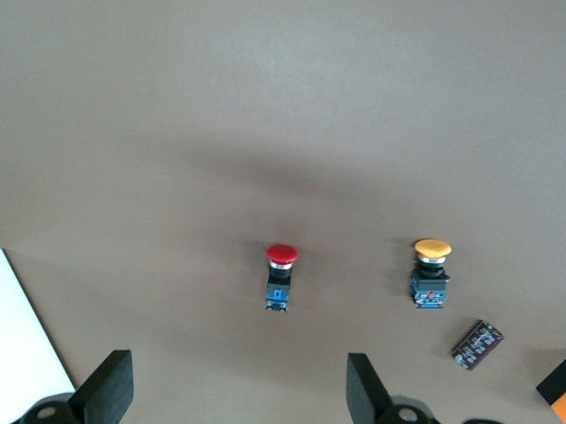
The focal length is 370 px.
* **offset from gripper axis to the yellow-capped button at (430, 248) (m; count right and up as positive):** (0.20, 0.01)
* **the red-capped button at (282, 255) L/R:** right
